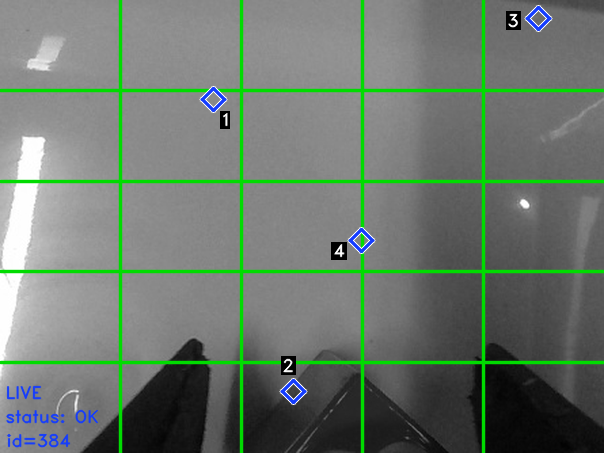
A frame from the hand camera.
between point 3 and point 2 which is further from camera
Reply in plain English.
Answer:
The farther one is point 3.
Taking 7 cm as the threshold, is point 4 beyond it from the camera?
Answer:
Yes
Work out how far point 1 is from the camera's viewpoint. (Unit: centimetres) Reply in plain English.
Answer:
I'd estimate 12.8 cm.
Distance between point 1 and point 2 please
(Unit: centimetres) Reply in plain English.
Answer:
I'd say 6.9 cm.
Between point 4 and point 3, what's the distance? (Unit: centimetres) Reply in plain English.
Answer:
My estimate is 7.4 cm.
